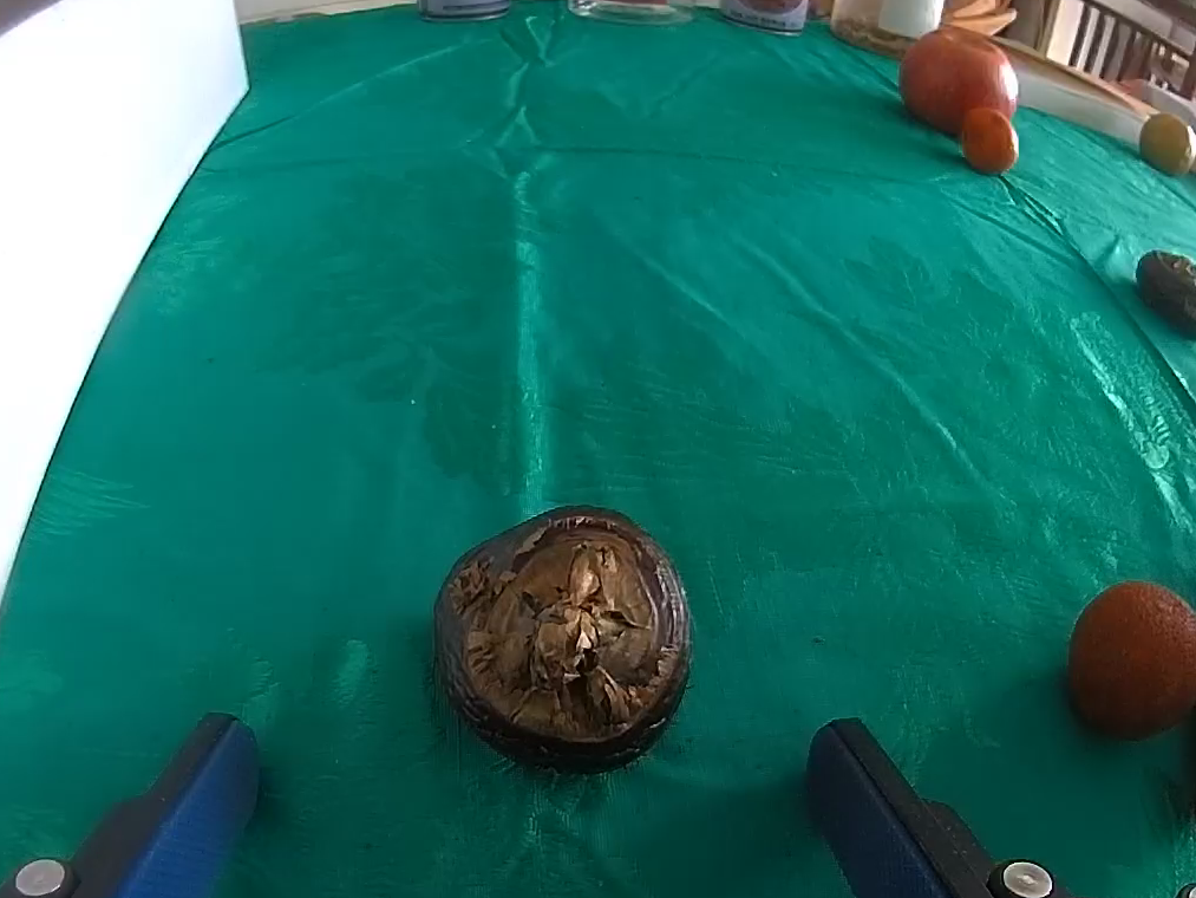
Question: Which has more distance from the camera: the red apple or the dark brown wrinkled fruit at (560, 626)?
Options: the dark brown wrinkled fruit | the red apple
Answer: the red apple

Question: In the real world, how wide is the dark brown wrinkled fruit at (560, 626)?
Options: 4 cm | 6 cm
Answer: 4 cm

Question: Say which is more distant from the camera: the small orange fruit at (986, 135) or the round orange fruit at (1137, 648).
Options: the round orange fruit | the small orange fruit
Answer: the small orange fruit

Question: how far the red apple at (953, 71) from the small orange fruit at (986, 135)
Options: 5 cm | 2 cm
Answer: 5 cm

